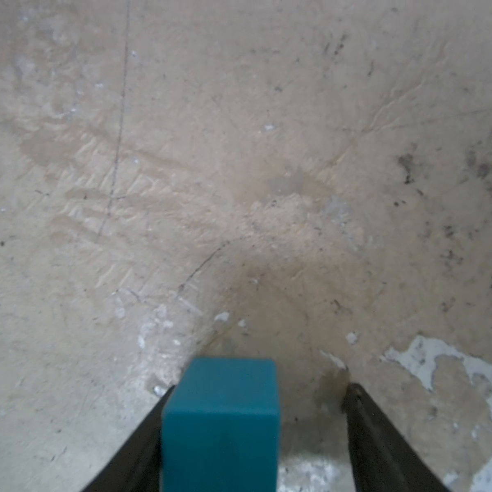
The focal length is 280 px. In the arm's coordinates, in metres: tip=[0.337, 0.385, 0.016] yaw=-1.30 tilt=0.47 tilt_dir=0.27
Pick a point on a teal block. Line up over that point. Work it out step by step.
Teal block: pixel (221, 421)
Spot straight below the gripper: (261, 402)
Offset right in the picture: about -0.010 m
Offset up in the picture: about 0.008 m, ignoring height (the point only appears below the landing spot because of the viewpoint)
Picture right, in the arm's axes = (cos(yaw), sin(yaw)) = (cos(-1.30), sin(-1.30)) = (0.267, -0.964)
Picture up, in the arm's axes = (-sin(yaw), cos(yaw)) = (0.964, 0.267)
Move = offset right * picture right + offset up * picture up = -0.010 * (0.267, -0.964) + 0.008 * (0.964, 0.267) = (0.005, 0.012) m
New position = tip + move = (0.337, 0.385) + (0.005, 0.012) = (0.342, 0.397) m
Distance to move = sqrt(0.005^2 + 0.012^2) = 0.013 m
Already lined up (within 0.02 m)? 0.013 < 0.02, so yes
